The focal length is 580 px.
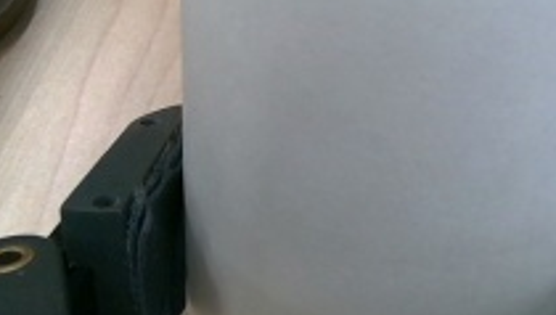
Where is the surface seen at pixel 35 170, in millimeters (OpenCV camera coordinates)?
(-73, 4, 179)

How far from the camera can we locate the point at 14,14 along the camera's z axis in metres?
0.193

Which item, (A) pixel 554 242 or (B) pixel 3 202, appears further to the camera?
(B) pixel 3 202

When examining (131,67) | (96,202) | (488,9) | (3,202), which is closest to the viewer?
(488,9)

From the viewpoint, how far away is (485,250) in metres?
0.063

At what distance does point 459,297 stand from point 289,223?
0.070ft

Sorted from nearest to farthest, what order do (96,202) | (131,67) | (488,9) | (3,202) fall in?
(488,9) → (96,202) → (3,202) → (131,67)

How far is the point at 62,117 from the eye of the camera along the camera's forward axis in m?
0.187

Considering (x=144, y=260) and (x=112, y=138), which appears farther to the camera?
(x=112, y=138)

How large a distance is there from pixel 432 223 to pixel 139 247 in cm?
3.8

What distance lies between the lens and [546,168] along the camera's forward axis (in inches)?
2.34

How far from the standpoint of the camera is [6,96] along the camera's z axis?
7.32 inches

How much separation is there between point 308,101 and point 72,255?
0.037 m

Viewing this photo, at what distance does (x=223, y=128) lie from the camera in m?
0.068

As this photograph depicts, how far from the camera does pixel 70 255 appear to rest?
0.073 m

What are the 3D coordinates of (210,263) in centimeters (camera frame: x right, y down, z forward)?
(-0.9, 1.4, 7.9)

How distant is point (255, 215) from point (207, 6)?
0.97 inches

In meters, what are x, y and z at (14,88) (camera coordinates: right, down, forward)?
(-0.084, -0.022, 0.188)

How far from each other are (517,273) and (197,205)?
0.135 feet

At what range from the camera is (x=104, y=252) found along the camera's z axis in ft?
0.240

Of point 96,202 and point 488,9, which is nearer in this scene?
point 488,9

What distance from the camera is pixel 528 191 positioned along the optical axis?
0.060m
